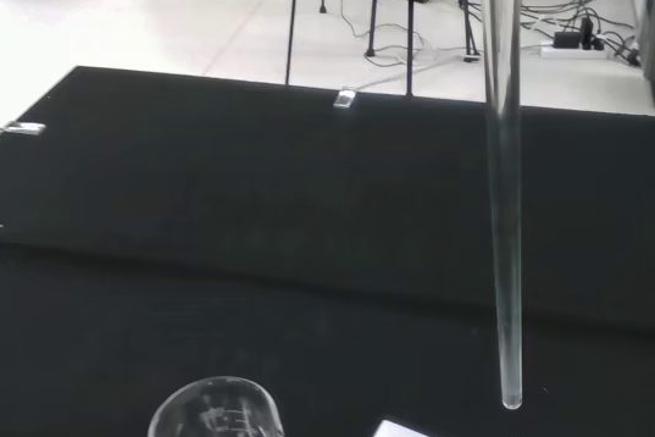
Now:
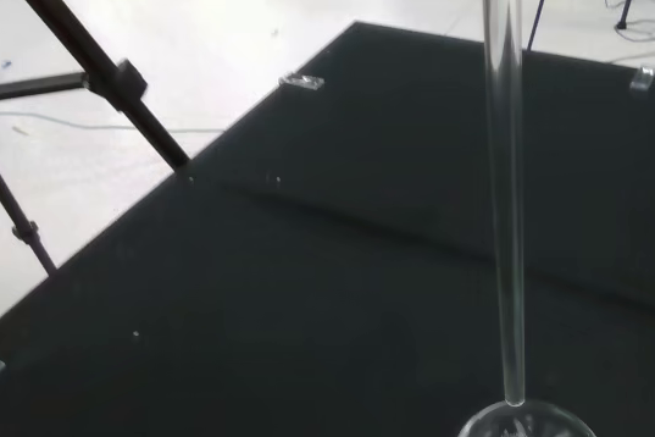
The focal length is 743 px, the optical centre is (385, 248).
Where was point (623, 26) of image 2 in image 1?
[372, 53]
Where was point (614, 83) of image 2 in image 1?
[321, 106]
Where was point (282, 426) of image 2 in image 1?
out of view
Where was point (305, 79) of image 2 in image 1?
[27, 127]
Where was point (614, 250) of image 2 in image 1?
[321, 249]
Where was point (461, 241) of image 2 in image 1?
[186, 259]
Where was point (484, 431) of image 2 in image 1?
[178, 414]
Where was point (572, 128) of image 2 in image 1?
[286, 148]
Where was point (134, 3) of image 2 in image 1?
out of view
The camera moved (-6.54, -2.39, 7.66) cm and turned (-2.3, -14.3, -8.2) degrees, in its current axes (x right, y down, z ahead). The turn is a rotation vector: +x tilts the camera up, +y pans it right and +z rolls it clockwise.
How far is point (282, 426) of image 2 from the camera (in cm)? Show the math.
In image 1: out of view, so can't triangulate
Estimated depth: about 46.6 cm
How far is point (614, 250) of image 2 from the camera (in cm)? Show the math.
In image 1: (321, 249)
Lens distortion: small
With the camera's turn undone = (321, 249) rotated by (2.3, 14.3, 8.2) degrees = (510, 223)
Shift in x = 510 - 614 = -104 px
Pixels from centre = 510 - 385 = 125 px
Depth = (focal length * move right - pixels from centre * move ahead) / shift = (743 * (-6.54) - 125 * 7.66) / (-104) = (-4859.22 - 957.5) / (-104) = -5816.72 / (-104) = 55.9 cm
